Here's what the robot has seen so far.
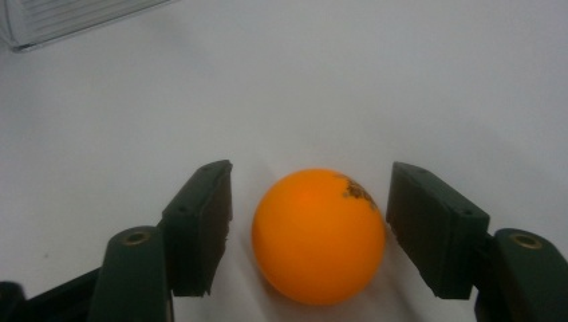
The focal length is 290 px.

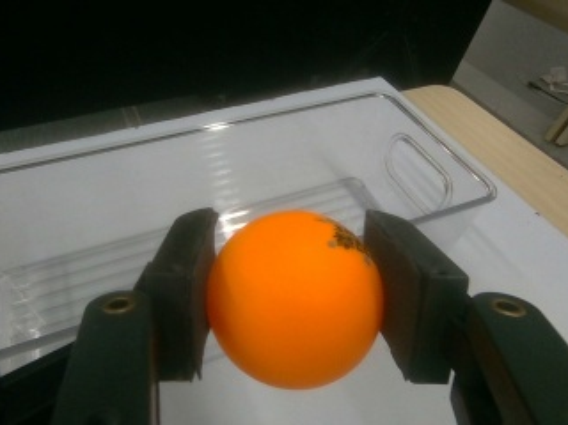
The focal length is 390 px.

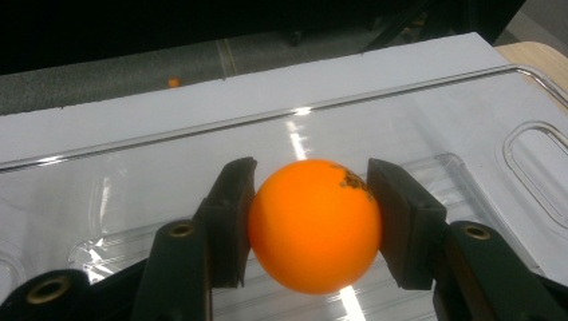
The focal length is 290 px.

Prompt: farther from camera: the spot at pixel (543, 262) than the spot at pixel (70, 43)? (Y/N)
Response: N

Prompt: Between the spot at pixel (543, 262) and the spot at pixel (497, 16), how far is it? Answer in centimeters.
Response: approximately 121.8 centimeters

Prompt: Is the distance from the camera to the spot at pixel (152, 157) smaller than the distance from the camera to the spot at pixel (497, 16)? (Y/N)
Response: Y

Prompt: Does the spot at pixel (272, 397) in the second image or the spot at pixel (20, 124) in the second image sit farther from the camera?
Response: the spot at pixel (20, 124) in the second image

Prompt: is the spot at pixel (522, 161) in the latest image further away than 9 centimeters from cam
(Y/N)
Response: Y

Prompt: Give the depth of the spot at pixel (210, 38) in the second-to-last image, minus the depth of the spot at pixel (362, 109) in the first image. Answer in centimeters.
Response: 100.0 centimeters

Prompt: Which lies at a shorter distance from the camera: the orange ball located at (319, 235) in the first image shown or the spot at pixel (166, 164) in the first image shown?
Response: the orange ball located at (319, 235) in the first image shown

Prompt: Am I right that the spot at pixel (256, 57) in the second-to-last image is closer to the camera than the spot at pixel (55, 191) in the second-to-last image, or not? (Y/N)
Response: N

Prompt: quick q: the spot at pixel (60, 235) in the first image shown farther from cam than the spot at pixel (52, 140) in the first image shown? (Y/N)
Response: N

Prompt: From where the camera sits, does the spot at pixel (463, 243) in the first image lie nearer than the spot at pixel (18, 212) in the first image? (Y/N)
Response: Y

